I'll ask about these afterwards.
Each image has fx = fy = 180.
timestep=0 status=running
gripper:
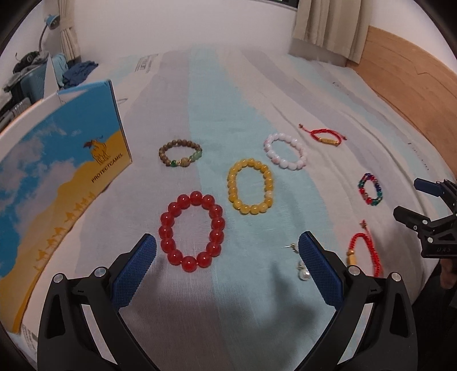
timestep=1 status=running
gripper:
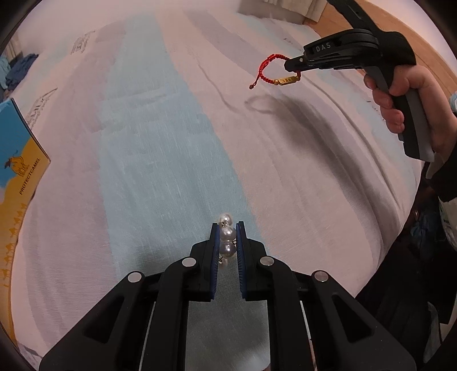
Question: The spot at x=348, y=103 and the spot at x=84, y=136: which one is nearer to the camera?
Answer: the spot at x=84, y=136

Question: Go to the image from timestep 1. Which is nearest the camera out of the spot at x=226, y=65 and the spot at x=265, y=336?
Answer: the spot at x=265, y=336

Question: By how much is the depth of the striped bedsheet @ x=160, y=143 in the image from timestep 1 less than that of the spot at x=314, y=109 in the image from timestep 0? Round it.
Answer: 21 centimetres

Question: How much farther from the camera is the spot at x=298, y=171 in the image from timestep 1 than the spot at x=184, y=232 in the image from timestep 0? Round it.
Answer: 4 centimetres

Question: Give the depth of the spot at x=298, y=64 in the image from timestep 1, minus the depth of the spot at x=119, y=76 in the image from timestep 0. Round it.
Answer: -39 centimetres

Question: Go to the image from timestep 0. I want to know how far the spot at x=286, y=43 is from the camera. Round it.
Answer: 87 centimetres

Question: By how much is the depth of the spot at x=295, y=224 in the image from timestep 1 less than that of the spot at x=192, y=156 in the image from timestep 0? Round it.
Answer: 5 centimetres

